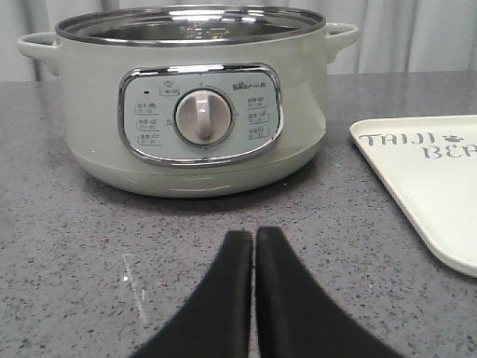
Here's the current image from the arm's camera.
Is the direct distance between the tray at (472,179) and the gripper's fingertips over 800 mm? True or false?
false
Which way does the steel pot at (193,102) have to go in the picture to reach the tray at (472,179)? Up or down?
down
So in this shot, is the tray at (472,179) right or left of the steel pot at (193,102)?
right
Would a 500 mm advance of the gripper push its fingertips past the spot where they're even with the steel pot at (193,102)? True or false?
true
